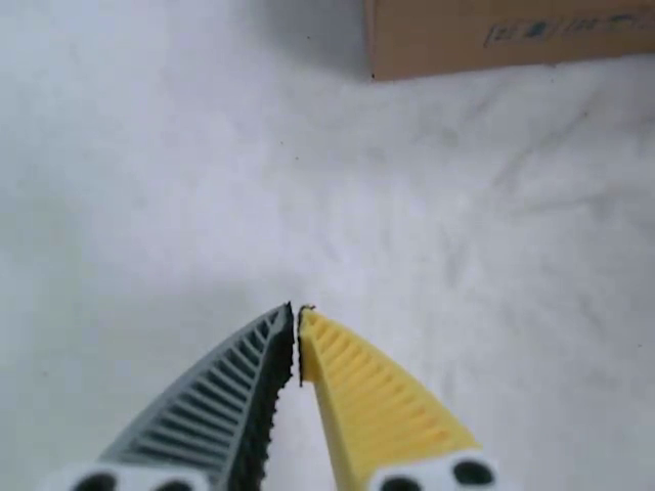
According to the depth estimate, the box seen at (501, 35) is 0.133 metres from the camera.
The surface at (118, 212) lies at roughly 0.160 metres from the camera.
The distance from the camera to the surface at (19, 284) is 0.161 metres.
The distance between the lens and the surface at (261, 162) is 0.156 metres.
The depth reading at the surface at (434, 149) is 0.151 metres.
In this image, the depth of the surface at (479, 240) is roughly 0.147 metres.
